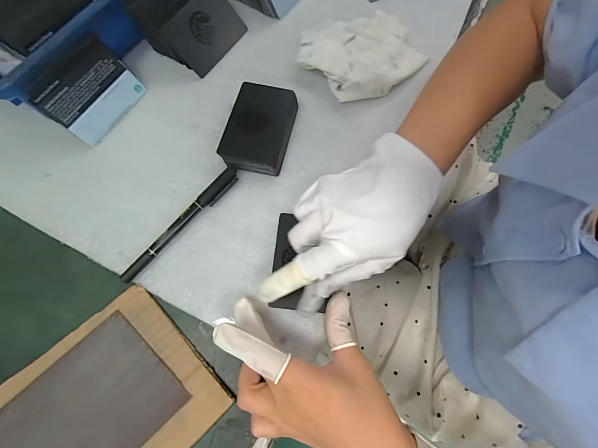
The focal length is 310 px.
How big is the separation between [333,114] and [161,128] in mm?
180

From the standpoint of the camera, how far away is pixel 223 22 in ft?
1.109

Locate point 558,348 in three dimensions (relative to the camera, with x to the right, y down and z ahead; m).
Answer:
(0.144, 0.069, 0.170)

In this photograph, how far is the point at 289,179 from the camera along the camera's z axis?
0.976 ft

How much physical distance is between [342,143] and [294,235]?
0.399 ft

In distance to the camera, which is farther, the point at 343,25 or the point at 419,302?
the point at 419,302

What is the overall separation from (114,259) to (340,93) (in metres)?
0.270

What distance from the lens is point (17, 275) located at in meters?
0.274

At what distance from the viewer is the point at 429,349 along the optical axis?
35.7 centimetres

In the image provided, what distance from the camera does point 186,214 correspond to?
0.281m

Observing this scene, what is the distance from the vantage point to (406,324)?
38.1 centimetres

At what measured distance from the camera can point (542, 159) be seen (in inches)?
7.46

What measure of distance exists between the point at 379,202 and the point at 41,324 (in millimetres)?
297

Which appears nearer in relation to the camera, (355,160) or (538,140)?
(538,140)

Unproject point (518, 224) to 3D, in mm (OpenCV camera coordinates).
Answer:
(156, 0, 218)

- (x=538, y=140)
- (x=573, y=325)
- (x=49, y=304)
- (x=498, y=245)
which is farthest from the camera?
(x=49, y=304)

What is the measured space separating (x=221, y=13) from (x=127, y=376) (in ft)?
1.199

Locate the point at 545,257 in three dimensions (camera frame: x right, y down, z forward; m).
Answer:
(0.157, 0.021, 0.195)

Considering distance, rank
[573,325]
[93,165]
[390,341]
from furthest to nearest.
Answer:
[390,341] > [93,165] > [573,325]

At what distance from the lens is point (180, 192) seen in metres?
0.297

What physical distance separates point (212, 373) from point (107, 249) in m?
0.146

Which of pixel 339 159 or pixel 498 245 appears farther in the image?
pixel 339 159

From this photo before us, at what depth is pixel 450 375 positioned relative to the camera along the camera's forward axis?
332mm
